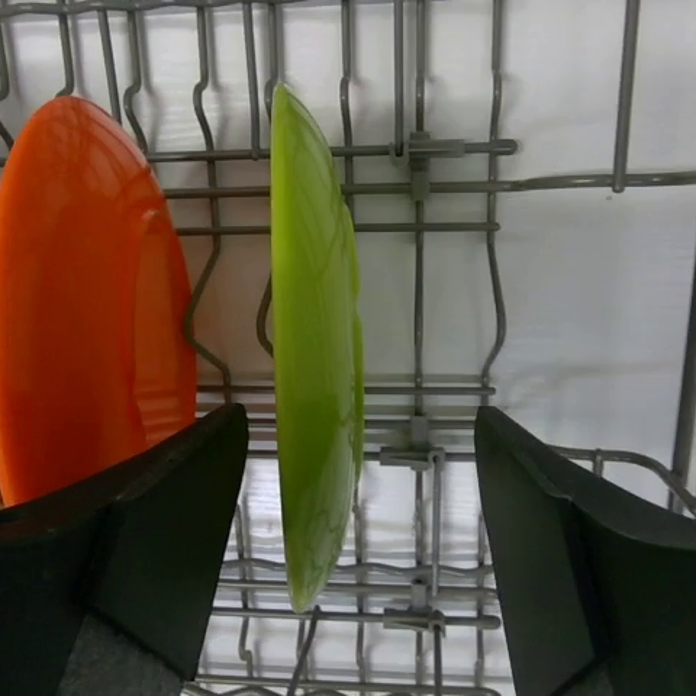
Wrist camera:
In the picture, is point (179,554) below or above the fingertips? below
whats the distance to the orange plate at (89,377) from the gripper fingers 66mm
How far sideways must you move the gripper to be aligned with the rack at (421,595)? right by 25mm
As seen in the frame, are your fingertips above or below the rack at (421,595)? above
